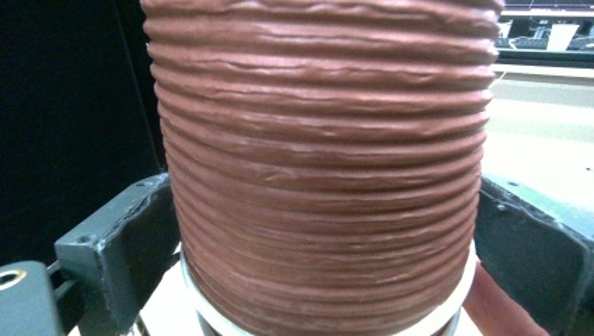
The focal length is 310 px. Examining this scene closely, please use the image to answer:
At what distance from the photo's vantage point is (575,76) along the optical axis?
1.106 m

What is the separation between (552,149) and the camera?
4.054ft

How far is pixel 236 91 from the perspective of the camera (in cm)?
4.4

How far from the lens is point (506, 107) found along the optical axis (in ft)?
4.055

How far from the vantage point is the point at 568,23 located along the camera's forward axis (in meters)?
1.308

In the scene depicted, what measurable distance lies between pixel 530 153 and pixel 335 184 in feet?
5.164

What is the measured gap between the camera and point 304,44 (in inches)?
1.58

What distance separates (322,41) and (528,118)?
4.985 ft

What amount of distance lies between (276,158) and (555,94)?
1.514 m

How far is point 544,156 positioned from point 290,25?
160.0cm

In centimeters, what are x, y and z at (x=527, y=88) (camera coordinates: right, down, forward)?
(90.5, -30.9, 118.2)

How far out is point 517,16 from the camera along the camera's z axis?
1.375 meters

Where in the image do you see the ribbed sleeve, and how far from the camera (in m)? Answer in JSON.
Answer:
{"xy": [322, 174], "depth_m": 0.045}

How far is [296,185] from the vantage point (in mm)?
46

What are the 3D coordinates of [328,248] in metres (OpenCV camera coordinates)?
(0.005, 0.013, 0.050)
